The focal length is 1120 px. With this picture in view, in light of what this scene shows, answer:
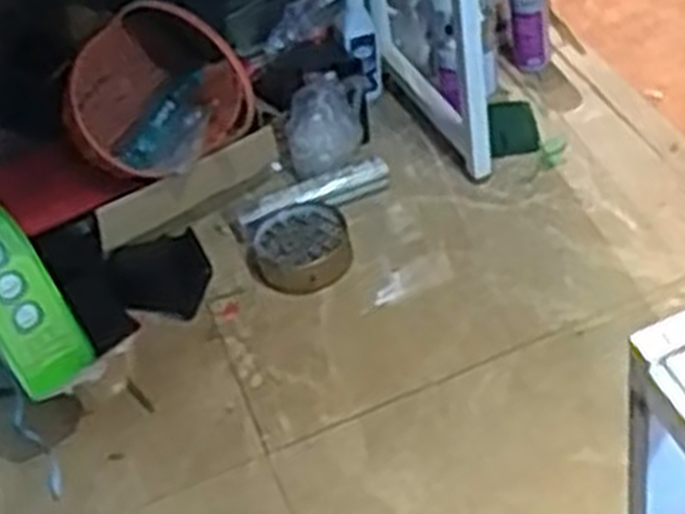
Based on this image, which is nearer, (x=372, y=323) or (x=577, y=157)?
(x=372, y=323)

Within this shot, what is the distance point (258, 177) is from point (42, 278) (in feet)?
1.478

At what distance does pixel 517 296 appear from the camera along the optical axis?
1.542m

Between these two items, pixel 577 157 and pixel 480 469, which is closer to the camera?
pixel 480 469

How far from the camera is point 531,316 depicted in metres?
1.511

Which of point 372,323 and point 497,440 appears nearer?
point 497,440

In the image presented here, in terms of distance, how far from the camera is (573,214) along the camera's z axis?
63.38 inches

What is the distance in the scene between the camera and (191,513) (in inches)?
53.94

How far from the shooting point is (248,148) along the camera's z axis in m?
1.656

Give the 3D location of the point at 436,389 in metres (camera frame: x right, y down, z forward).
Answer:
(0.121, 0.166, 1.432)

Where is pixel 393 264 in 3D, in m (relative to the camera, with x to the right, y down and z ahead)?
(0.075, 0.009, 1.602)

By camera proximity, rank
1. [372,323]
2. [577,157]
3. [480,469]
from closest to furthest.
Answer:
[480,469]
[372,323]
[577,157]

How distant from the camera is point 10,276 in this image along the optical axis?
1.281 meters

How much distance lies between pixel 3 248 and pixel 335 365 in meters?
0.452

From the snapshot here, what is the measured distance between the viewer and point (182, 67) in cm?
164.7

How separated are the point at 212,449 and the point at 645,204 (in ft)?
2.302

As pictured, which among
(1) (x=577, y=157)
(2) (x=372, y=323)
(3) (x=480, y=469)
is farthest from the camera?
(1) (x=577, y=157)

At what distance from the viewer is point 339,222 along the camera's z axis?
1.629 metres

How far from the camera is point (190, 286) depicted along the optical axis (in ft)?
5.368

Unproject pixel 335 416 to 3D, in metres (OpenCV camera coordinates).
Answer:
(-0.007, 0.198, 1.434)

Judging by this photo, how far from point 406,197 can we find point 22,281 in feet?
2.020

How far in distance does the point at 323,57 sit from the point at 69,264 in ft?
1.712

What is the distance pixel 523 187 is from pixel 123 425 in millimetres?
660
